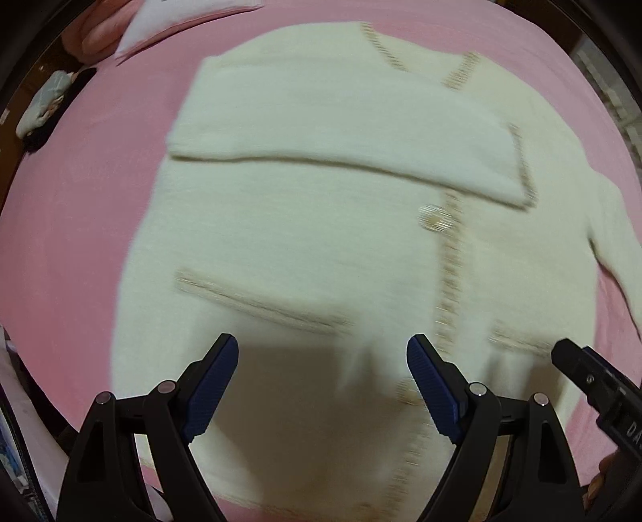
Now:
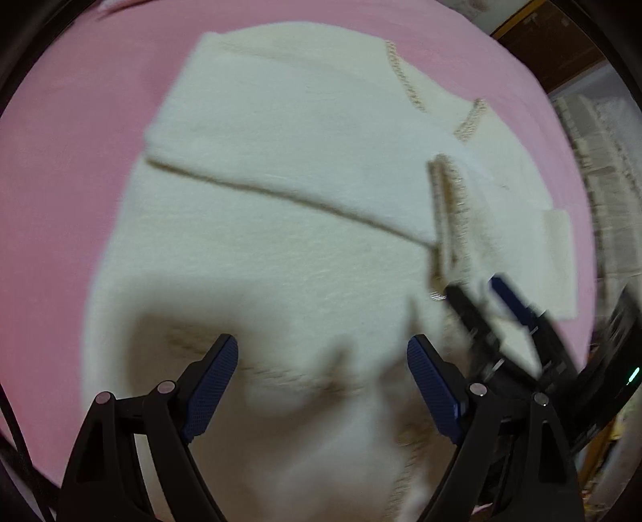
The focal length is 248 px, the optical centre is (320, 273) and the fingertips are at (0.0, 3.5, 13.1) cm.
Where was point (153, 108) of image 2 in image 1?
[172, 120]
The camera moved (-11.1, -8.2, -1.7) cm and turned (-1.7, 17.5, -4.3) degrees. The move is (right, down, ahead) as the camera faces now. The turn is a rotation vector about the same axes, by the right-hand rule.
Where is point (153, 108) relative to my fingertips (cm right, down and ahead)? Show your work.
Same point in image 1: (172, 120)
Lens distortion: too large to triangulate
Depth ≈ 15.1 cm
Right of the camera ≈ -15.4 cm
Down from the camera ≈ -15.3 cm
From the fingertips = (right, down, depth) - fingertips = (-15.4, -15.3, 15.1) - (0.0, 3.5, 13.1) = (-15.4, -18.8, 2.0) cm
Would closing now pinch that exact spot? no
